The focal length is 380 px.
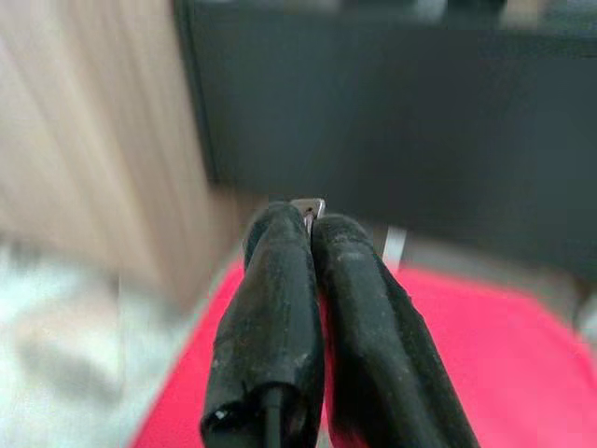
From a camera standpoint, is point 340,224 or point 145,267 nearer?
point 340,224

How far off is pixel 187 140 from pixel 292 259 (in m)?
0.633

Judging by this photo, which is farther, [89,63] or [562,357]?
[89,63]

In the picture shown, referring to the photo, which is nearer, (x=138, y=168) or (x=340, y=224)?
(x=340, y=224)

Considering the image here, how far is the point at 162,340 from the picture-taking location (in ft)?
2.447

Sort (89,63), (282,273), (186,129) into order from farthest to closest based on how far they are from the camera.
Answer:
(186,129) → (89,63) → (282,273)

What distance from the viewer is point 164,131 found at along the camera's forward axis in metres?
0.596

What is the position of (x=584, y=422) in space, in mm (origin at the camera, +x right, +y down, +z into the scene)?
(156, 111, 204)

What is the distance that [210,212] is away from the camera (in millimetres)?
787

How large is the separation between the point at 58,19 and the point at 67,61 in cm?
4.8

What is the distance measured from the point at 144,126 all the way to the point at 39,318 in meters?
0.516

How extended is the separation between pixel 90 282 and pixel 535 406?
876 mm

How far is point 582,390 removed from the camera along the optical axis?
8.54 inches

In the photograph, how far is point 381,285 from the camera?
0.063 m

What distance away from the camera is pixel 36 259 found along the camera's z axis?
89.9cm

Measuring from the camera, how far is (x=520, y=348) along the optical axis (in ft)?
0.773

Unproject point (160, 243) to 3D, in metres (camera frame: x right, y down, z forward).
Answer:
(-0.236, 0.045, 0.664)

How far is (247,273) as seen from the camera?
6.7 centimetres

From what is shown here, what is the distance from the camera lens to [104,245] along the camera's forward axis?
2.479 feet

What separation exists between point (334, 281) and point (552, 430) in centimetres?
21.5

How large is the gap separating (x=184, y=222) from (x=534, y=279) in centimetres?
78.3

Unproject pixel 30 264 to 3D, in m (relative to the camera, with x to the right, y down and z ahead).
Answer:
(-0.623, 0.111, 0.890)

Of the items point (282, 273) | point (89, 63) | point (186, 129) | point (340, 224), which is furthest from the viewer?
point (186, 129)
